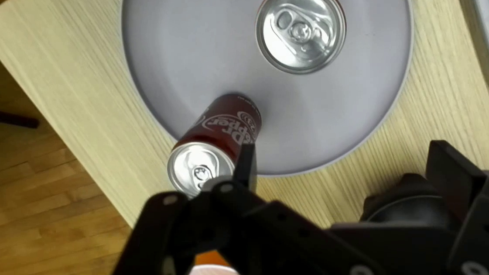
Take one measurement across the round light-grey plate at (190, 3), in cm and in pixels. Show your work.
Real size ≈ 26.5 cm
Opposite edges: (130, 70), (407, 70)
Apparent size = 407 - 130 = 277 px
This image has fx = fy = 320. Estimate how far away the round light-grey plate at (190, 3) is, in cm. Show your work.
Distance from the camera = focal length · real size / apparent size = 320 · 26.5 / 277 = 30.6 cm
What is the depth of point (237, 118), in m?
0.279
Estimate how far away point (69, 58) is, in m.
0.331
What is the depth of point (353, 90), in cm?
30.7
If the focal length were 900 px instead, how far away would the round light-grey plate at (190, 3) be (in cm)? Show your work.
Distance from the camera = focal length · real size / apparent size = 900 · 26.5 / 277 = 86.1 cm
